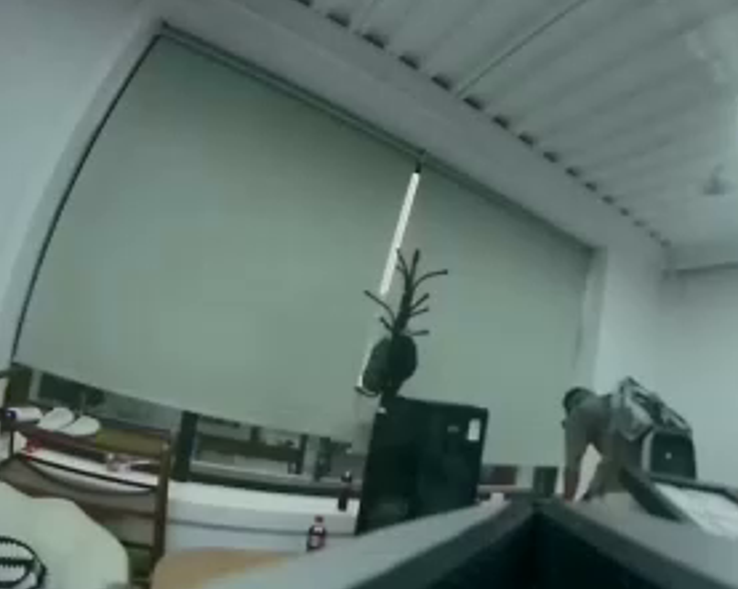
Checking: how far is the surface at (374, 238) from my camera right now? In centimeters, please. Along the camera's viewing axis, the surface at (374, 238) is 262 centimeters out.
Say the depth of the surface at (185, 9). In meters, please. Relative to the camera, the surface at (185, 9) sits at a depth of 2.16 meters.
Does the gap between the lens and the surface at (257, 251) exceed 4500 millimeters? nope
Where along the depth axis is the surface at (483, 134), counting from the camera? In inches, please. The estimated depth of the surface at (483, 134) from the camera is 103 inches.
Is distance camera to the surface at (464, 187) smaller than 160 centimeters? nope
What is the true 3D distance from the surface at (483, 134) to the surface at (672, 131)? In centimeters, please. The distance of the surface at (483, 134) from the surface at (672, 131) is about 131 centimeters.
